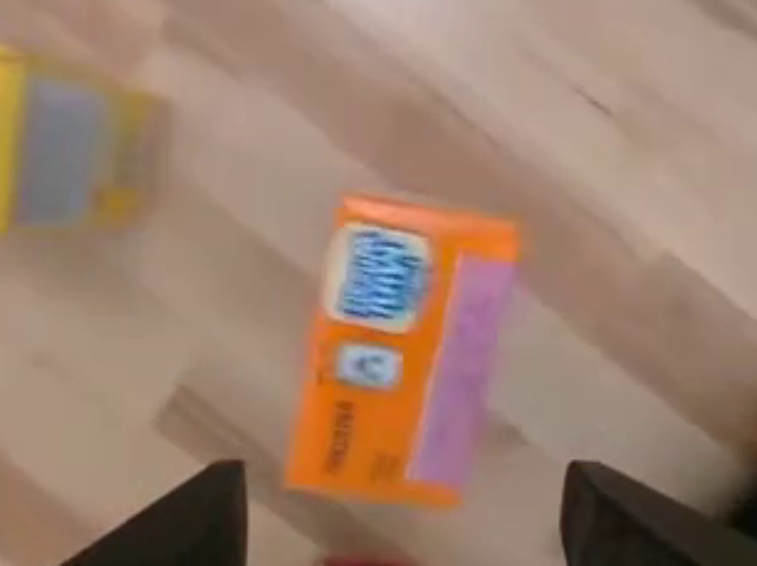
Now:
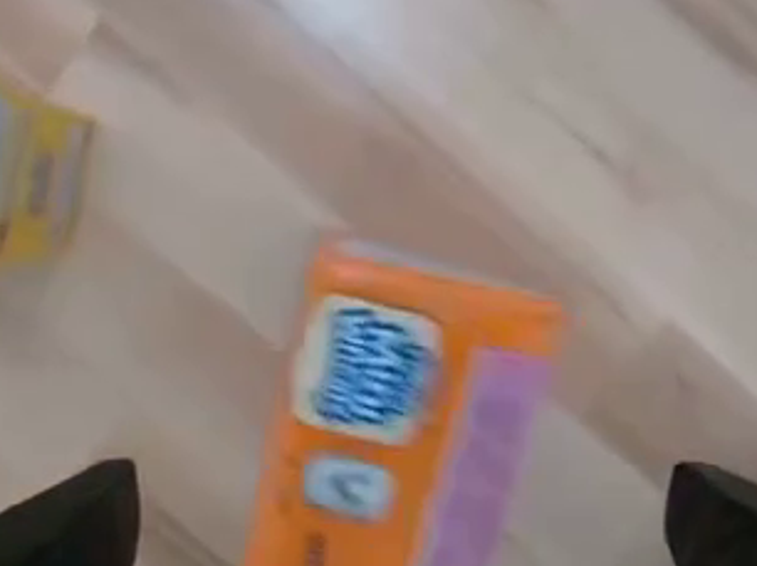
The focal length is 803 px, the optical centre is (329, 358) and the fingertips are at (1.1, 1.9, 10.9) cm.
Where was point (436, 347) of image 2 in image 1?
[428, 258]
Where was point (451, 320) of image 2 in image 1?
[440, 237]
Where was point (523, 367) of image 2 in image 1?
[497, 270]
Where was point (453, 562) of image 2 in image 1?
[451, 422]
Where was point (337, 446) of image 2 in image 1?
[358, 335]
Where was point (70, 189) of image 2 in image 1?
[149, 157]
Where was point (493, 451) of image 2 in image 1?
[477, 335]
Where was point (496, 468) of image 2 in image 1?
[479, 348]
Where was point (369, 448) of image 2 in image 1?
[381, 336]
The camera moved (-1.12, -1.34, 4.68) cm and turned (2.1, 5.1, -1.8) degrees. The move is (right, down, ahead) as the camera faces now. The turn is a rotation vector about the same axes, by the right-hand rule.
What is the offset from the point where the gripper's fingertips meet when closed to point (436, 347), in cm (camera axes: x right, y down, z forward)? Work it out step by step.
Match in image 1: (428, 258)
Lens distortion: small
Without the rotation = (428, 258) rotated by (-2.1, -5.1, 1.8) degrees = (358, 290)
Parallax in x = 358 - 436 = -78 px
Pixels from centre = 358 - 329 = 29 px
Depth = (focal length * move right - pixels from centre * move ahead) / parallax = (803 * (-1.12) - 29 * 4.68) / (-78) = (-899.36 - 135.72) / (-78) = -1035.08 / (-78) = 13.3 cm
Right of the camera = (x - centre x) * depth / focal length = (436 - 329) * 13.3 / 803 = 1.8 cm
Down from the camera = (y - centre y) * depth / focal length = (347 - 358) * 13.3 / 803 = -0.2 cm
Offset = (right, down, depth) - fingertips = (1.8, -0.2, 13.3) - (1.1, 1.9, 10.9) = (0.7, -2.1, 2.4) cm
If I closed now, would that point be between the fingertips? no
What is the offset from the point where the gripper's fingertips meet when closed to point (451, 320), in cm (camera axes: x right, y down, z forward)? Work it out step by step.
Match in image 1: (440, 237)
Lens distortion: small
Without the rotation = (440, 237) rotated by (-2.1, -5.1, 1.8) degrees = (371, 270)
Parallax in x = 371 - 451 = -80 px
Pixels from centre = 371 - 329 = 42 px
Depth = (focal length * move right - pixels from centre * move ahead) / parallax = (803 * (-1.12) - 42 * 4.68) / (-80) = (-899.36 - 196.56) / (-80) = -1095.92 / (-80) = 13.7 cm
Right of the camera = (x - centre x) * depth / focal length = (451 - 329) * 13.7 / 803 = 2.1 cm
Down from the camera = (y - centre y) * depth / focal length = (320 - 358) * 13.7 / 803 = -0.6 cm
Offset = (right, down, depth) - fingertips = (2.1, -0.6, 13.7) - (1.1, 1.9, 10.9) = (1.0, -2.5, 2.8) cm
If I closed now, would that point be between the fingertips? no
